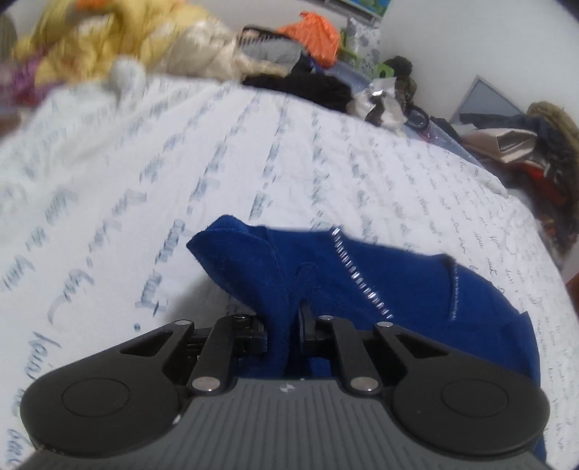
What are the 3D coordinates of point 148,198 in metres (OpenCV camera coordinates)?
(-0.142, -0.046, 0.250)

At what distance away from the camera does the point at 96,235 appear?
0.203 metres

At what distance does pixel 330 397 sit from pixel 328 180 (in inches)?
13.28

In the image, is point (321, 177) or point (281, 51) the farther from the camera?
point (281, 51)

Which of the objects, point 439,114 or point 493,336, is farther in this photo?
point 439,114

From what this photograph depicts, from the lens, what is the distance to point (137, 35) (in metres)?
0.436

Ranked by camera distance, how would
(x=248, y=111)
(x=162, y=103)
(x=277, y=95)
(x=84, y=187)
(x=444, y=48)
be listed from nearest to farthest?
(x=84, y=187)
(x=162, y=103)
(x=248, y=111)
(x=277, y=95)
(x=444, y=48)

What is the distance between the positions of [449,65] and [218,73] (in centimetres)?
248.5

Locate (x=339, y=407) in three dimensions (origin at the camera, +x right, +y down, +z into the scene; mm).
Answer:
(12, 36, 50)

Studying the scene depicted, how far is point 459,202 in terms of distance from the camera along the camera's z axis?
0.488m

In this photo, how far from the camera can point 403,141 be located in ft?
2.001

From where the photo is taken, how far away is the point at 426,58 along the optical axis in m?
1.953

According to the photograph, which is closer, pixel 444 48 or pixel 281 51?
pixel 281 51

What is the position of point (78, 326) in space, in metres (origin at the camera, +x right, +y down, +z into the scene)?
(-0.155, 0.062, 0.150)

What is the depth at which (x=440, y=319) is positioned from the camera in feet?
0.836

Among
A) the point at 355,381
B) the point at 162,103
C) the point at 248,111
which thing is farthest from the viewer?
the point at 248,111

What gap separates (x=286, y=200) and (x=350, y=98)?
0.516m

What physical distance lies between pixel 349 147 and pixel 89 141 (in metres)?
0.421

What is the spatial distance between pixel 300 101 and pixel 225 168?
13.70 inches

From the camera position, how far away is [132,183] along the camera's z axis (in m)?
0.254

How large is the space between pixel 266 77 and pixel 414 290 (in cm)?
57.9

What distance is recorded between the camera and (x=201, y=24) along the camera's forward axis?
1.477 feet

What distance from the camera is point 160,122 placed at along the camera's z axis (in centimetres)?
33.5
